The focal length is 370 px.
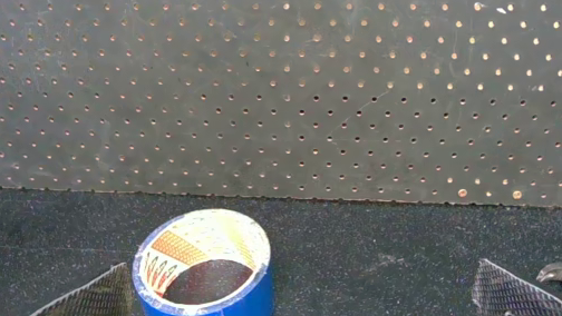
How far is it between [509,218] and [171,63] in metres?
0.343

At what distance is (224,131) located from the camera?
1.157 feet

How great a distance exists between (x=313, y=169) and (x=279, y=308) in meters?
0.138

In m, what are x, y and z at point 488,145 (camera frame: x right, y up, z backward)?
(0.191, 0.012, -0.322)

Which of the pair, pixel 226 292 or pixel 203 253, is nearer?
pixel 226 292

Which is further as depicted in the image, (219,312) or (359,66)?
(359,66)

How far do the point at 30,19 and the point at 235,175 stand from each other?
0.750 ft

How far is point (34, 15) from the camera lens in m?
0.334

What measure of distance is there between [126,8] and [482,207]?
1.226 ft

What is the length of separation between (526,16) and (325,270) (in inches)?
10.24

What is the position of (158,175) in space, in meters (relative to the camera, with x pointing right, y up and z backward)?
(-0.124, -0.018, -0.381)

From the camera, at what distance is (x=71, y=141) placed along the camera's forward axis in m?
0.379

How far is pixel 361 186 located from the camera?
0.355m

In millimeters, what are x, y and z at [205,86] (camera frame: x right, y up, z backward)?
(-68, 66, -337)

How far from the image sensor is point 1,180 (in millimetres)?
409

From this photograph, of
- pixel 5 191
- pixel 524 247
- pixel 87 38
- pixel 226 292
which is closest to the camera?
pixel 226 292

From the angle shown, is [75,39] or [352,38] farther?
[75,39]

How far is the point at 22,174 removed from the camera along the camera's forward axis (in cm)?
40.3

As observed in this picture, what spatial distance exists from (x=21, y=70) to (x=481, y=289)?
16.22 inches

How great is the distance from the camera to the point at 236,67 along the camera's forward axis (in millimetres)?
326

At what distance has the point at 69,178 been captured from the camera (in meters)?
0.397

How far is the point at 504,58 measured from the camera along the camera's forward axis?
29.2 centimetres

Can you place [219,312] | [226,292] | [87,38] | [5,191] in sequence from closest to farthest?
[219,312] < [226,292] < [87,38] < [5,191]
